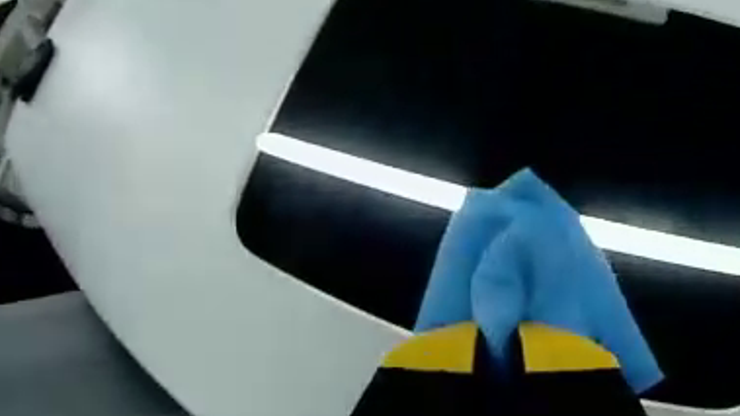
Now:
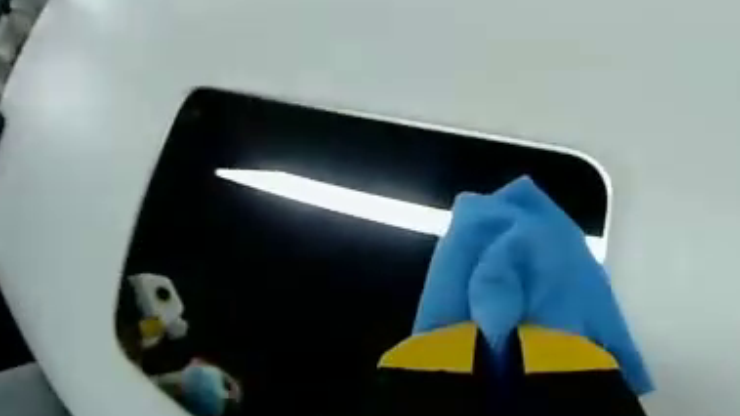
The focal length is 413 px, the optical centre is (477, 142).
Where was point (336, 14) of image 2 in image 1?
out of view
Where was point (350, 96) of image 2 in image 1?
out of view
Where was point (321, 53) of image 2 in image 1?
out of view
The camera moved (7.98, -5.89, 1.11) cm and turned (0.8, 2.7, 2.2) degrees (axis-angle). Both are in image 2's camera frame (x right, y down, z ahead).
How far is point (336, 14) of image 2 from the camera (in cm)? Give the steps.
Match in image 1: out of view, so can't triangulate
Depth ≈ 20.3 cm
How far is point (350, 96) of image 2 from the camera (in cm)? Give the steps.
Match in image 1: out of view, so can't triangulate
Depth ≈ 18.0 cm
